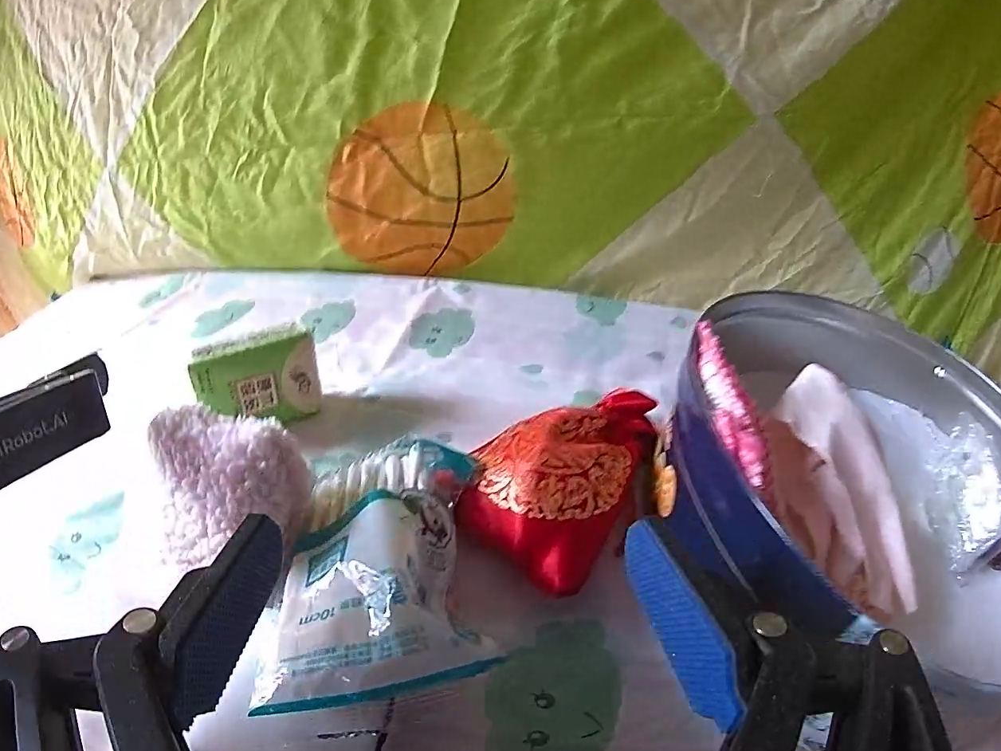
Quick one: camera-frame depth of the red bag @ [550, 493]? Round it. Looks like 17 centimeters.
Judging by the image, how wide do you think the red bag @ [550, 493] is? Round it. Something like 6 centimeters.
